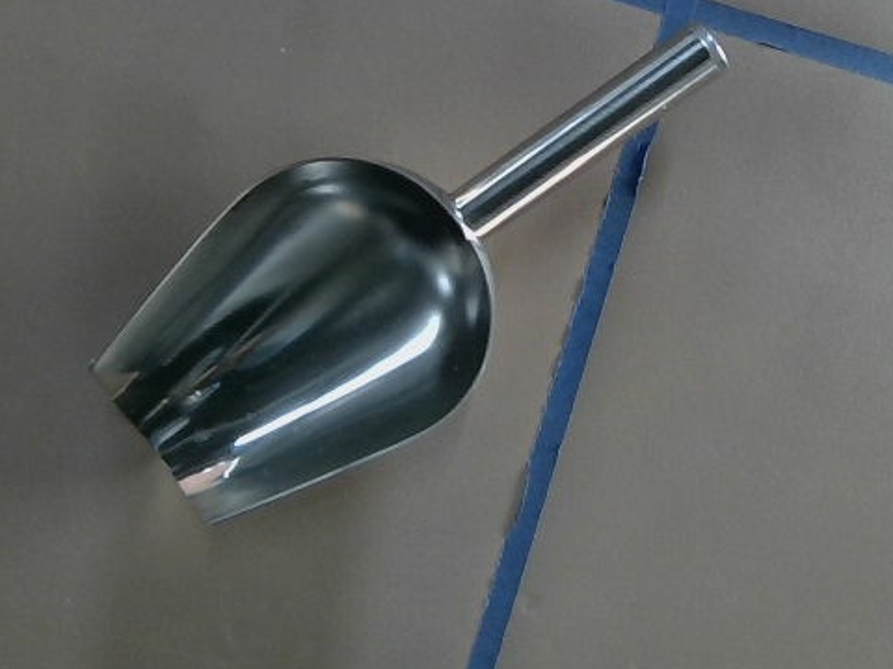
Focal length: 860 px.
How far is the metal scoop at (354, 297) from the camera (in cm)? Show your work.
Real size ~ 23.3 cm
Opposite edges: (157, 447), (706, 30)
Size in pixels = sqrt((706 - 157)**2 + (447 - 30)**2) = 689 px
Depth = focal length * real size / size in pixels = 860 * 23.3 / 689 = 29.1 cm
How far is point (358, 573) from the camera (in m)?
0.318
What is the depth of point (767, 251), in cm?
31.7
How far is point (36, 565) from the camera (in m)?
0.315
